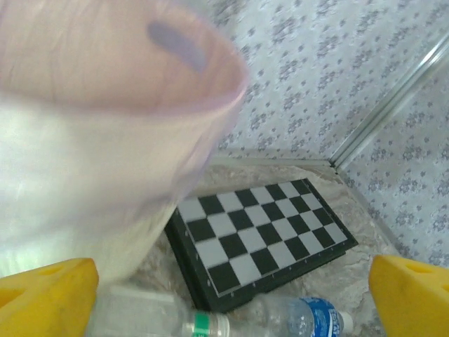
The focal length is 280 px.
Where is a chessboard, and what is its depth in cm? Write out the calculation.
Location: (243, 242)
Opposite edges: (236, 191), (281, 285)
Apparent size = sqrt((281 - 236)^2 + (285 - 191)^2) = 104 px
Physical size: about 17.9 cm
Distance = focal length * physical size / apparent size = 280 * 17.9 / 104 = 48.2 cm
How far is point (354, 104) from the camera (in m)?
0.710
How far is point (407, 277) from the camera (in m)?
0.074
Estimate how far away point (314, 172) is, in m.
0.767
